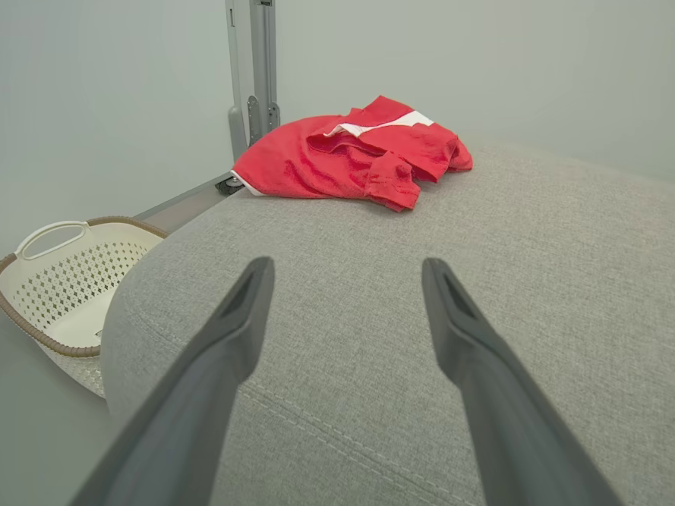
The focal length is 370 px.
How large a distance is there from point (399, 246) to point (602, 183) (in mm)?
281

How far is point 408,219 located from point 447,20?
0.629 m

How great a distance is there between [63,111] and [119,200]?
20.5 cm

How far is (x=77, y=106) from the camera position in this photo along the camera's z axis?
0.624 meters

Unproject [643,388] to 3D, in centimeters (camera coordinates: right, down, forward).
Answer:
(17.6, 7.8, 20.9)

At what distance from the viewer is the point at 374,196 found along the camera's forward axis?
0.322 metres

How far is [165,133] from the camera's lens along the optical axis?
2.625 feet

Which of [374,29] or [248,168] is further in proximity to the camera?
[374,29]

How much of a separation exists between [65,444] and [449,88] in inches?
35.94

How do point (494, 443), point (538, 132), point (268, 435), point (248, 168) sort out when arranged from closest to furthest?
1. point (494, 443)
2. point (268, 435)
3. point (248, 168)
4. point (538, 132)

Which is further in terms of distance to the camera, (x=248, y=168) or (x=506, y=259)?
(x=248, y=168)

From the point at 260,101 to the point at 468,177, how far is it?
0.816 meters

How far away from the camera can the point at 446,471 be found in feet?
0.627

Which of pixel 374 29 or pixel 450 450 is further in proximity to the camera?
pixel 374 29

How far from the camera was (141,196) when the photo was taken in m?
0.810

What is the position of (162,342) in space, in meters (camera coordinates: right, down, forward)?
(-0.121, 0.062, 0.255)

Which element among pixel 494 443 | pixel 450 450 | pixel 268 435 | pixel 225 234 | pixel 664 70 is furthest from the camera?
pixel 664 70

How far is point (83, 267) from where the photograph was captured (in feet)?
2.210

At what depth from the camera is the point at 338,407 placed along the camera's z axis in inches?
8.40

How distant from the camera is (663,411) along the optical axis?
0.198 m

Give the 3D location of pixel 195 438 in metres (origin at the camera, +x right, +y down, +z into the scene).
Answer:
(-0.025, 0.032, 0.064)

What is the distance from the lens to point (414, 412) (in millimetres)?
207
